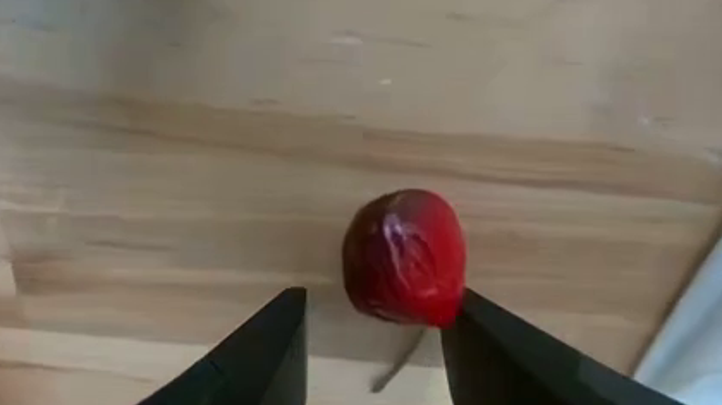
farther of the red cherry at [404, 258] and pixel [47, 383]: Pixel [47, 383].
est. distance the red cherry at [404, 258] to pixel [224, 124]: 0.038 m.
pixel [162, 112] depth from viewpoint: 0.094 m.
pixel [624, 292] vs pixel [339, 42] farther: Pixel [624, 292].
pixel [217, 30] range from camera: 0.088 m.
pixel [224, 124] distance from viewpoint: 0.095 m.
